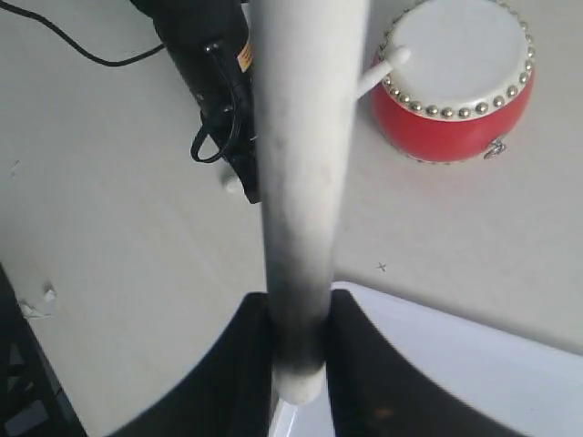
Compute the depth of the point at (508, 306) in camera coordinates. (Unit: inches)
15.6 in
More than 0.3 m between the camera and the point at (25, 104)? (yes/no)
Yes
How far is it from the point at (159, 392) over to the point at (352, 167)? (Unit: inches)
11.4 in
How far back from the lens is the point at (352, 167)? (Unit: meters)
0.463 m
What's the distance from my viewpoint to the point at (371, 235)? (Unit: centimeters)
43.8 cm
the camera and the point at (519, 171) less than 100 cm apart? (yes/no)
Yes
